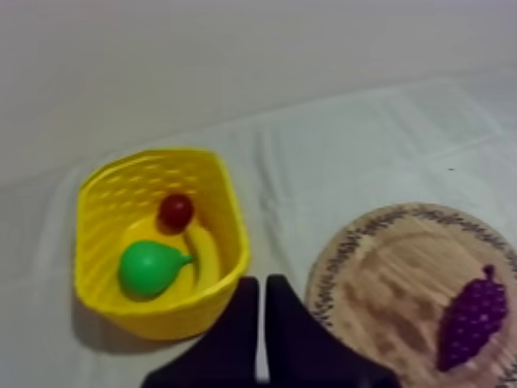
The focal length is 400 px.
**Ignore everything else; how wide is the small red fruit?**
1.8 inches

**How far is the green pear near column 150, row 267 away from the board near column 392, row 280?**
11.7 inches

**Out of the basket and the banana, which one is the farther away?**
the banana

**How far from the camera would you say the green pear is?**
17.6 inches

